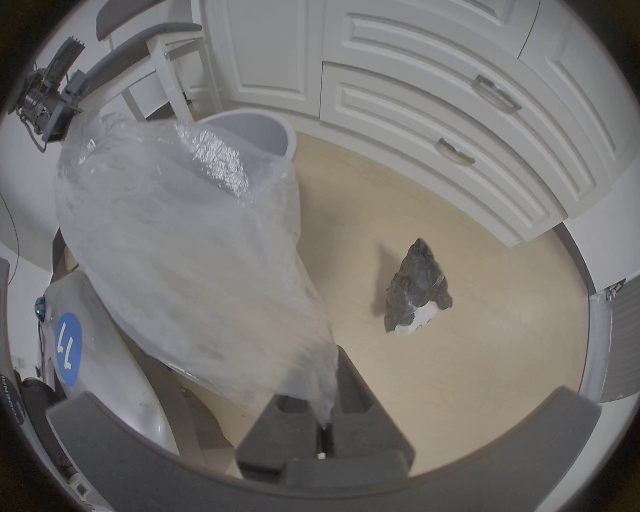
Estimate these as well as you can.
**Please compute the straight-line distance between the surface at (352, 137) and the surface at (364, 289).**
45.8 cm.

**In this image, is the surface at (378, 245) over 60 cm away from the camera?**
No.

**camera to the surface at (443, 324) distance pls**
34.4 cm.

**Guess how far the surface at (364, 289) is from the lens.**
36.7 cm.

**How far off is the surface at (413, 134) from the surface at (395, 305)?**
42.9 cm.

